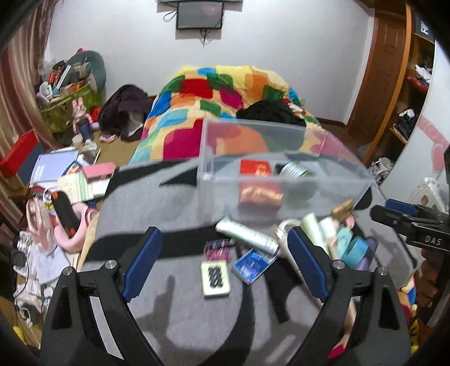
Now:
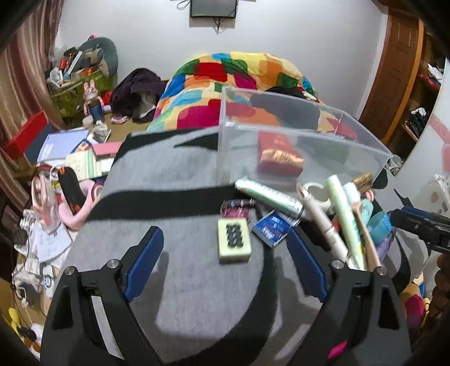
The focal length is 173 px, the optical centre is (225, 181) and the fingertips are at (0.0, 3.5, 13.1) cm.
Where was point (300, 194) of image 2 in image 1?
[275, 235]
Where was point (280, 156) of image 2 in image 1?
[258, 195]
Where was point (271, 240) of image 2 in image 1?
[248, 278]
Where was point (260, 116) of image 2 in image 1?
[245, 137]
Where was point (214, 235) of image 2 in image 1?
[199, 275]
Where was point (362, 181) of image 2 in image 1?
[342, 209]
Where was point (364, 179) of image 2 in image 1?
[344, 208]
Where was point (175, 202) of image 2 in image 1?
[164, 244]
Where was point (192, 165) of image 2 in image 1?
[178, 204]
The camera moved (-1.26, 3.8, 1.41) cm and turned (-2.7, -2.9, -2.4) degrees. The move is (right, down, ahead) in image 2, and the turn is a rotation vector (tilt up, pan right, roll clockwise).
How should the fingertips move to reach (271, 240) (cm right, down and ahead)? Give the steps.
In image 1: (248, 278)
Lens distortion: too large to triangulate
Depth ≈ 13.7 cm
Right of the camera ≈ 3.9 cm
Down from the camera ≈ 5.0 cm
From the fingertips = (right, down, depth) − fingertips = (3.9, 5.0, 13.7) − (0.0, 3.5, 13.1) = (3.9, 1.5, 0.6) cm
Between the fingers? maybe
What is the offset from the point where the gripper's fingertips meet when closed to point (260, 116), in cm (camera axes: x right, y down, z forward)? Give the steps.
In image 1: (245, 137)
Lens distortion: too large to triangulate
Depth ≈ 29.5 cm
Right of the camera ≈ 6.3 cm
Down from the camera ≈ -11.9 cm
From the fingertips = (right, down, depth) − fingertips = (6.3, -11.9, 29.5) − (0.0, 3.5, 13.1) = (6.3, -15.4, 16.4) cm
Between the fingers? no
